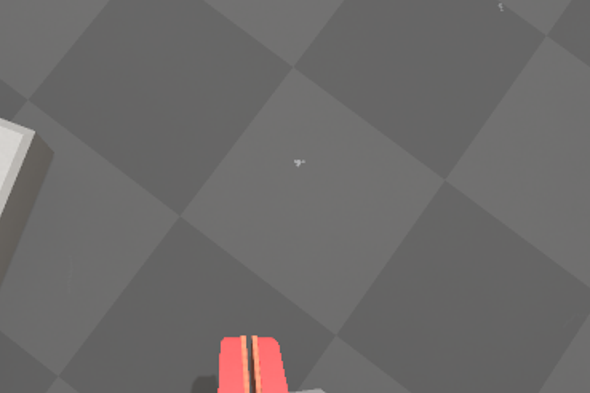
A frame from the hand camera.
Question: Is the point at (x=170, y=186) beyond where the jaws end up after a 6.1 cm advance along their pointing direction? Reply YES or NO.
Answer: NO

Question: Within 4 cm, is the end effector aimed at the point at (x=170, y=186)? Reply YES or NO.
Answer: YES

